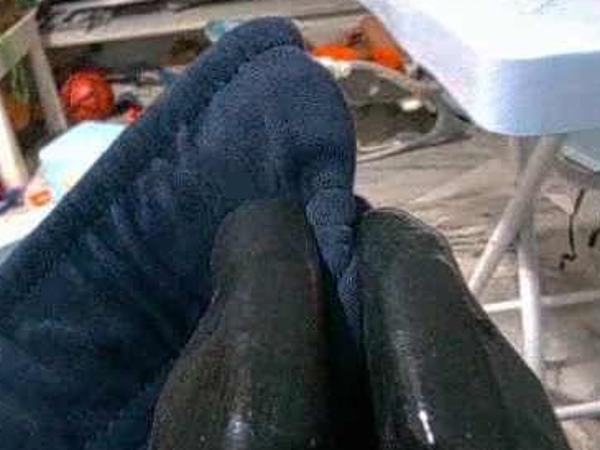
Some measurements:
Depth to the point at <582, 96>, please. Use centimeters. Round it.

Approximately 33 cm.

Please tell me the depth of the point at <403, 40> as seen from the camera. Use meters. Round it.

Approximately 0.49 m.

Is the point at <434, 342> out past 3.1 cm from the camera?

Yes.

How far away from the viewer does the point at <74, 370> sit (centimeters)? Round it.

Approximately 11 cm.

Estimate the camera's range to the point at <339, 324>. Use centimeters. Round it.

Approximately 8 cm.

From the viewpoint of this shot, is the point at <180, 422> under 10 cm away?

Yes.

